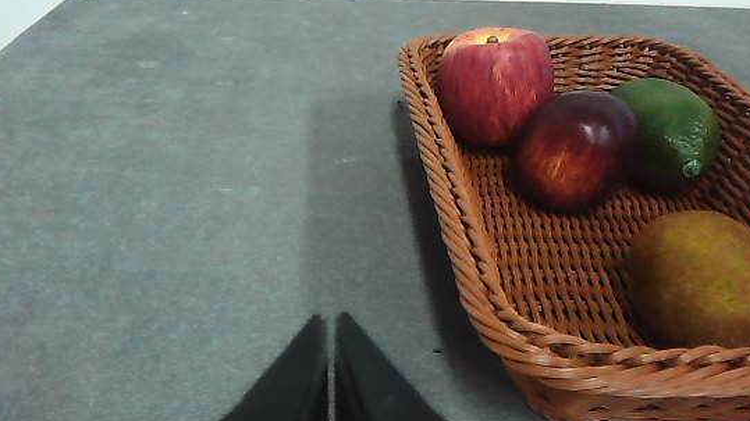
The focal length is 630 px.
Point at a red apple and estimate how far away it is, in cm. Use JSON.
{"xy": [496, 84], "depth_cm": 35.8}
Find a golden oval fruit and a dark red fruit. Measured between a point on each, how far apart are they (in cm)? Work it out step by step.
Golden oval fruit: at (700, 279), depth ≈ 23.9 cm
Dark red fruit: at (575, 147), depth ≈ 31.4 cm
Gap in the image plane ≈ 5.7 cm
Depth gap = 31.4 − 23.9 = 7.5 cm
Total distance = √(gap in the image plane² + depth gap²) = √(5.7² + 7.5²) = 9.4 cm
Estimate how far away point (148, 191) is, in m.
0.365
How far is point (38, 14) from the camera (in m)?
0.705
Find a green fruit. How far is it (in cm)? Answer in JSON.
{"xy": [668, 132], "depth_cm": 33.4}
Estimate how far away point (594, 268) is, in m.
0.307
